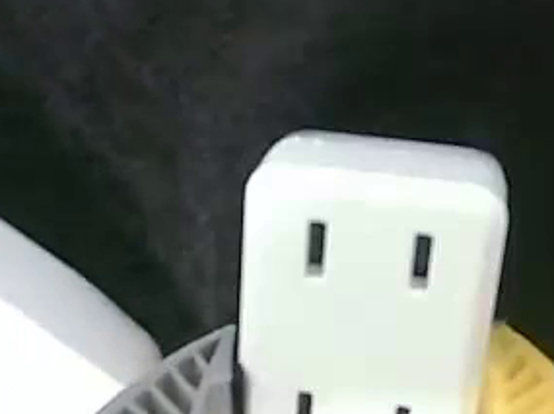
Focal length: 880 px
Q: Which one is closer up, the surface at (x=420, y=240) or the surface at (x=41, y=142)? Use a full sentence.
A: Of the surface at (x=420, y=240) and the surface at (x=41, y=142), the camera is closer to the surface at (x=420, y=240).
Q: Tell me the distance between the surface at (x=420, y=240) and the surface at (x=94, y=150). [inches] Use a full sentence.
A: Between the surface at (x=420, y=240) and the surface at (x=94, y=150), the distance is 2.3in.
Q: what is distance of the surface at (x=453, y=329) to the camera
[inches] Use a full sentence.
A: Along the camera's viewing axis, the surface at (x=453, y=329) is 3.9in out.
Q: Compared with the surface at (x=181, y=411), is the surface at (x=94, y=150) closer to the camera? Answer yes or no.
A: No
Q: The surface at (x=273, y=376) — depth? [inches] Use a full sentence.
A: In camera coordinates, the surface at (x=273, y=376) has a depth of 4.2in.
Q: What's the as-the-crow-flies distance from the surface at (x=41, y=142) to the surface at (x=273, y=376)? [inches] Use a full sentence.
A: Between the surface at (x=41, y=142) and the surface at (x=273, y=376), the distance is 2.2in.
